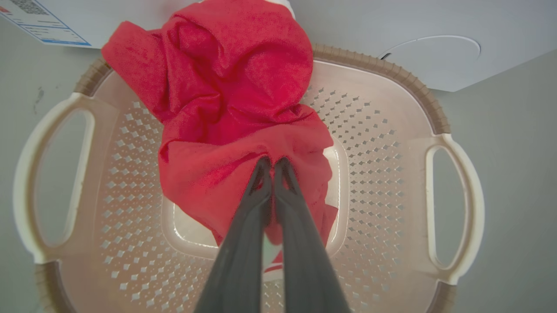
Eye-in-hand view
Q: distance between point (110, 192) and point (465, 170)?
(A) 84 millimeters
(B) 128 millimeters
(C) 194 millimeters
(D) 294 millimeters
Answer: D
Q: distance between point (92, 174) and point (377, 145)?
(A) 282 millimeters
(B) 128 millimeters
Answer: A
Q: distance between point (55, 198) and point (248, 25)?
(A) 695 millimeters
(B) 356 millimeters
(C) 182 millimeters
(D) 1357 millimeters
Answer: B
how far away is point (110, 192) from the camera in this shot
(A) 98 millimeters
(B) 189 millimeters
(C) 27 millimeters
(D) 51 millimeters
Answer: B
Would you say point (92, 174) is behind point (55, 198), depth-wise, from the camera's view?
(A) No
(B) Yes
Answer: A
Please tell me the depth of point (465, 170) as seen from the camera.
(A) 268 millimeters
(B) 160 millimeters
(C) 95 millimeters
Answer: B
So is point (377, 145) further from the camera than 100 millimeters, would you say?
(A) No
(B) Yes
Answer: B
